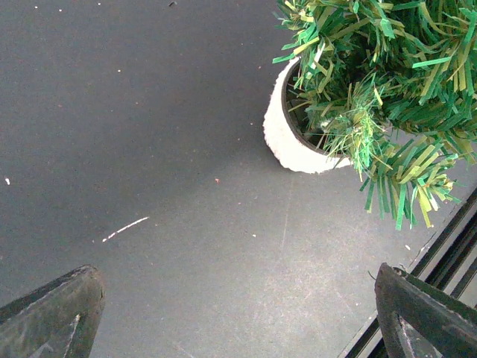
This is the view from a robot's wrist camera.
Horizontal alignment with the pot at (295, 153) requires moving which way, left or right?
=> Right
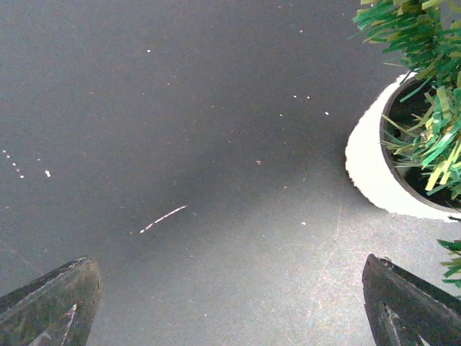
Horizontal alignment with the pot at (394, 189) requires moving which way, left or right?
=> Right
